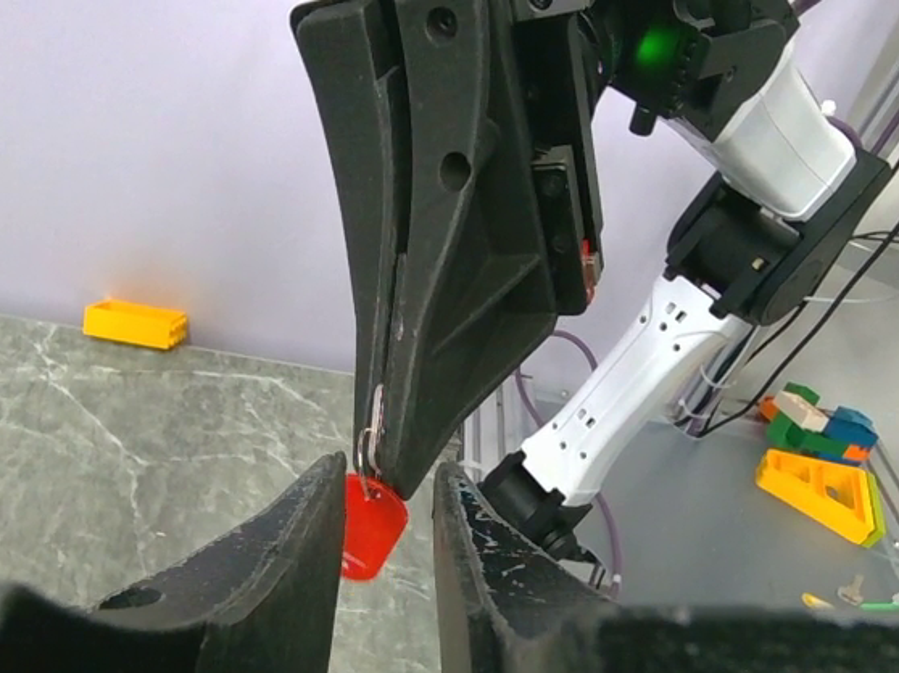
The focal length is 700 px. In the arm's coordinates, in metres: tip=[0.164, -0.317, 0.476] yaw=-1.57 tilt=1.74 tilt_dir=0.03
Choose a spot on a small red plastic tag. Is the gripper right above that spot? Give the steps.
Small red plastic tag: pixel (372, 524)
Spot straight below the gripper: below the picture
Error right in the picture ≈ -0.001 m
Error up in the picture ≈ 0.010 m
Picture right, in the arm's axes = (cos(yaw), sin(yaw)) = (cos(-1.57), sin(-1.57)) = (0.001, -1.000)
Picture up, in the arm's axes = (-sin(yaw), cos(yaw)) = (1.000, 0.001)
Move = error right × picture right + error up × picture up = -0.001 × (0.001, -1.000) + 0.010 × (1.000, 0.001) = (0.010, 0.001) m
Goal = tip + move = (0.164, -0.317) + (0.010, 0.001) = (0.174, -0.316) m
Distance to move = √(0.010² + 0.001²) = 0.010 m
Lined up (within 0.02 m)? 0.010 < 0.02, so yes
